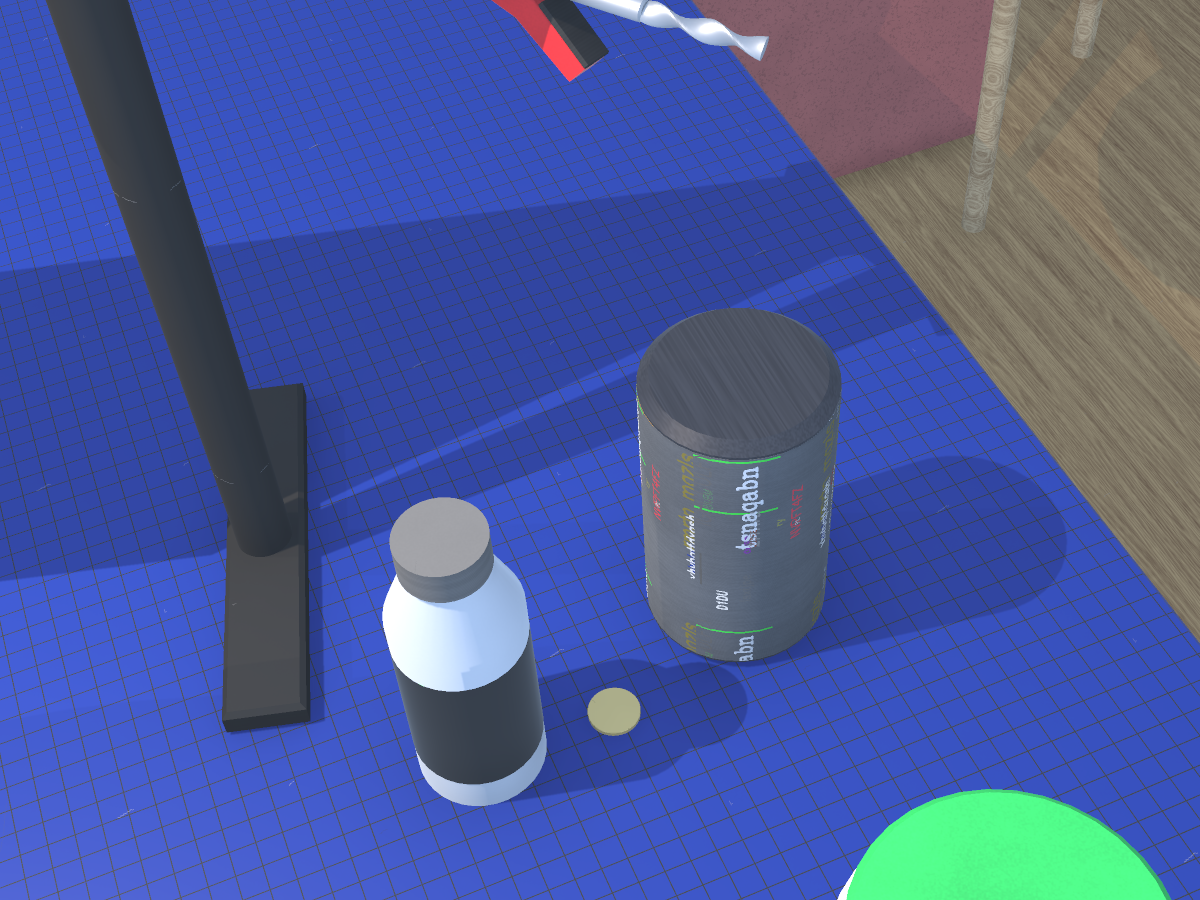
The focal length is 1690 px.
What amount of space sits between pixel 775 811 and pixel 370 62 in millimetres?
465

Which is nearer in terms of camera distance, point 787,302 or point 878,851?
point 878,851

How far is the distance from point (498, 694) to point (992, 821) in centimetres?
17.4

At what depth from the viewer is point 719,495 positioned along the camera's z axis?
0.537 meters

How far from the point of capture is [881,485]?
0.663 metres

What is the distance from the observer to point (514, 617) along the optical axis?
1.713ft

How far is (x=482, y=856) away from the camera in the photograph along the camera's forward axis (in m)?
0.568

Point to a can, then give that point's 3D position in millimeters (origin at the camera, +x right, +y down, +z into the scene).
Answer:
(737,480), at (43, 10, 530)

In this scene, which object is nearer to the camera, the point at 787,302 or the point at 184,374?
the point at 184,374

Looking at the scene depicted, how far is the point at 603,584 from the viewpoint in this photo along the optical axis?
25.16 inches

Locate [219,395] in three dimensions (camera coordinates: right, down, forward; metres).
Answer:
(-0.129, -0.019, 0.573)

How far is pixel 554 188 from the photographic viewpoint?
789mm

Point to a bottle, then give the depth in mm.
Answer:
[463,655], 514 mm

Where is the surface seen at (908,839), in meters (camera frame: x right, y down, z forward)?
(0.076, 0.096, 0.416)

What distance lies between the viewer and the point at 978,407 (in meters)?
0.687

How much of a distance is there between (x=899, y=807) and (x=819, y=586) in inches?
3.22

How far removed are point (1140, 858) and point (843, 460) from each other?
0.924 ft

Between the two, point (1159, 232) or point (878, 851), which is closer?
point (878, 851)

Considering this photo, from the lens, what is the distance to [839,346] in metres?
0.713
